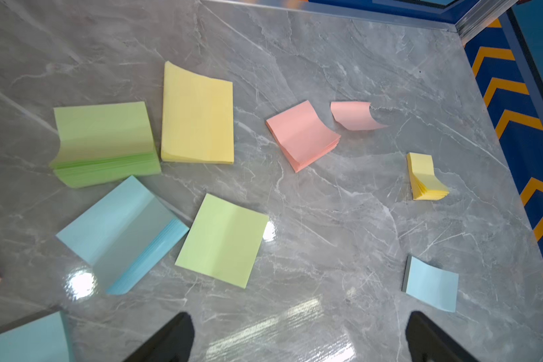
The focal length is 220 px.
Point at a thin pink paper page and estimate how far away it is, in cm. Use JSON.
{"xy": [300, 132], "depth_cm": 31.6}
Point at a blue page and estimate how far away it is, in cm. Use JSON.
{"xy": [429, 284], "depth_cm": 34.1}
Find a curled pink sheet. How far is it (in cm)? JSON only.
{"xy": [352, 113], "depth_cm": 36.2}
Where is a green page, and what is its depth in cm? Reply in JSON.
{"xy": [222, 243], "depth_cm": 24.7}
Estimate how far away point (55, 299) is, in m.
0.198
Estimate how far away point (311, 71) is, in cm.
35.7
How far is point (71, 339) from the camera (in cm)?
19.6
